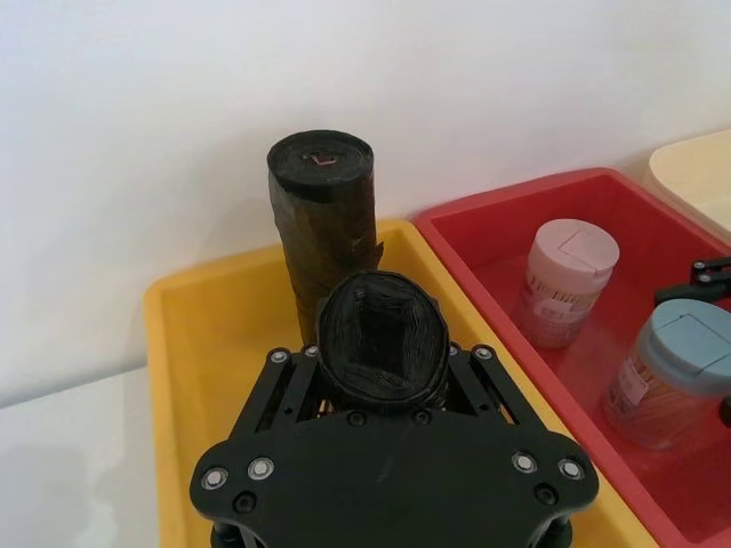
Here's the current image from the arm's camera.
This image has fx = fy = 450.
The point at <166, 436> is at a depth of 20 centimeters.
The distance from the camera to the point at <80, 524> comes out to 25 centimeters.
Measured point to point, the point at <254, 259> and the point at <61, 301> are 12 centimeters apart.
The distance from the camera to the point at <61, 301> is 27 centimeters.
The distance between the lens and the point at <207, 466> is 10 centimeters.
